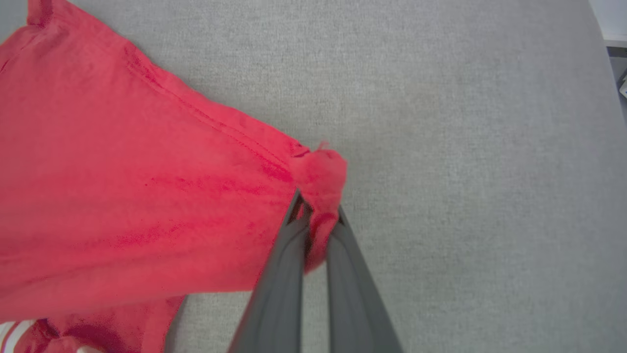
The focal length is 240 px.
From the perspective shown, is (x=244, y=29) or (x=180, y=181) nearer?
(x=180, y=181)

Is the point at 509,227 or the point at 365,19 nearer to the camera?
the point at 509,227

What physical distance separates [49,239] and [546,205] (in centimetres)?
35.7

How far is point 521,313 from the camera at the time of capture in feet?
0.518

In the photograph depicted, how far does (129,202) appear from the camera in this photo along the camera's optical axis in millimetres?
163

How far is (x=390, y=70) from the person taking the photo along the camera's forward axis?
18.3 cm

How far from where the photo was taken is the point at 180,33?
0.193m

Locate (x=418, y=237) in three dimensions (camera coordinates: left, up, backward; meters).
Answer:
(-0.073, -0.044, -0.162)

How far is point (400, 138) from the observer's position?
0.173 m

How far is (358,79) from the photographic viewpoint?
0.181 m

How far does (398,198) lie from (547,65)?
17.5 cm

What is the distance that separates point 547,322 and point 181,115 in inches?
11.95

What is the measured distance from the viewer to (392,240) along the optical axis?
6.37 inches

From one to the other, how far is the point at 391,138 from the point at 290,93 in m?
0.082

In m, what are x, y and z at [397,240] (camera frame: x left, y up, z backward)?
(-0.058, -0.046, -0.162)

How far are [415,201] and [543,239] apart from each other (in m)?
0.099

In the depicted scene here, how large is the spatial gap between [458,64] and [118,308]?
30.5 centimetres

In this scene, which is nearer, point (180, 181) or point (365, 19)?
point (180, 181)

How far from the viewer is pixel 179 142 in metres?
0.170

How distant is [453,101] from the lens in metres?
0.179

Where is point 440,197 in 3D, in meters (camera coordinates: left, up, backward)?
(-0.091, -0.017, -0.167)
